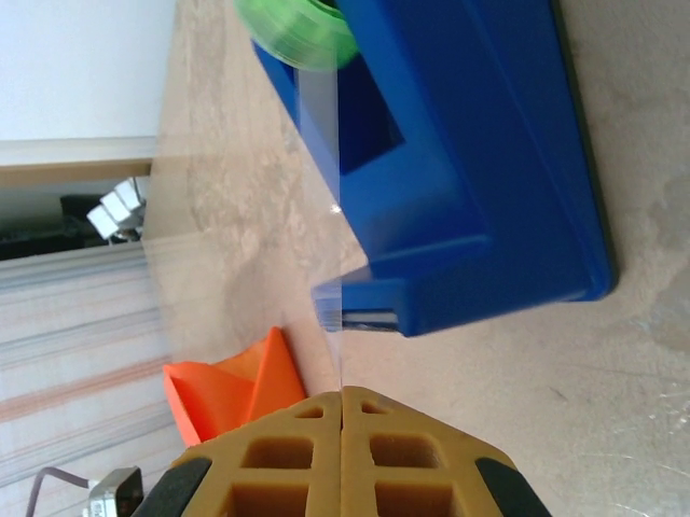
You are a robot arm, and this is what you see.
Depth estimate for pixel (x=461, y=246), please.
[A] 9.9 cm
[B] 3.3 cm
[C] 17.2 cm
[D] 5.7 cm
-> [A]
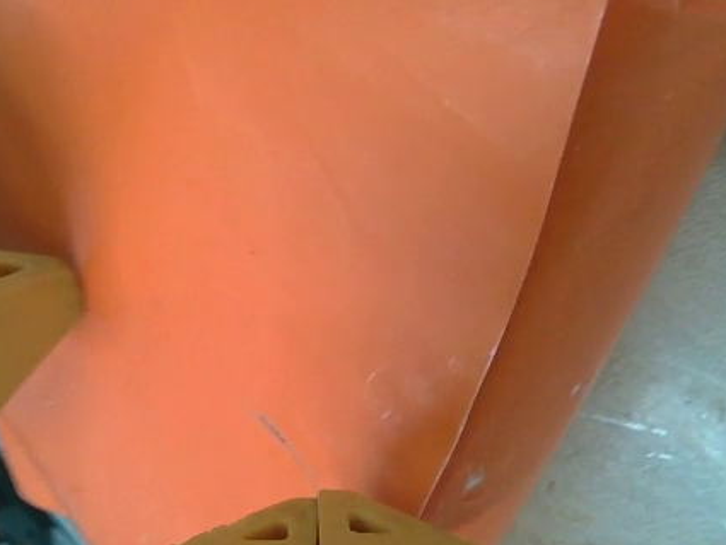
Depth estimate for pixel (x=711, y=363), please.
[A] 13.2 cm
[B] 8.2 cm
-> [A]
